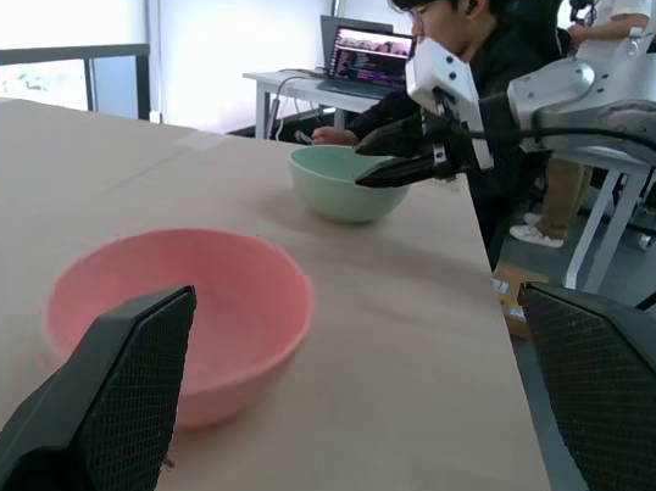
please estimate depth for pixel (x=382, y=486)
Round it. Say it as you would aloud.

Twenty-two centimetres

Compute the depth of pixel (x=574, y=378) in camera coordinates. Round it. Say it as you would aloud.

Eight centimetres

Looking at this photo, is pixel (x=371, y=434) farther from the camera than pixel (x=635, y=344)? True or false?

True

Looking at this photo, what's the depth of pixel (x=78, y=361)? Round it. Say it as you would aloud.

Seven centimetres

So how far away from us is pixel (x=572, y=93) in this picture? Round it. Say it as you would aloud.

Thirty-six centimetres

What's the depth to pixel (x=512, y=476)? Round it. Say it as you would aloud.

Twenty-four centimetres

